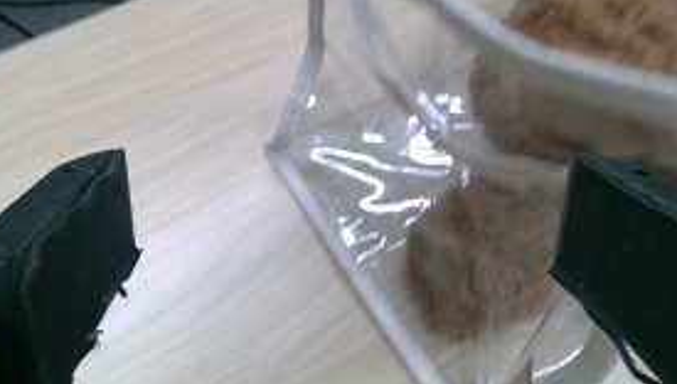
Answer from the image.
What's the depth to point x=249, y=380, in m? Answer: About 0.284 m.
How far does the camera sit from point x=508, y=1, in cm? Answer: Roughly 42.8 cm.
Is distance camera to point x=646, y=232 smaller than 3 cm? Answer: nope
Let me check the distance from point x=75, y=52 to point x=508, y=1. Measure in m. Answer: Roughly 0.342 m in a straight line.
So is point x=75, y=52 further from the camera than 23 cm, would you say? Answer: yep
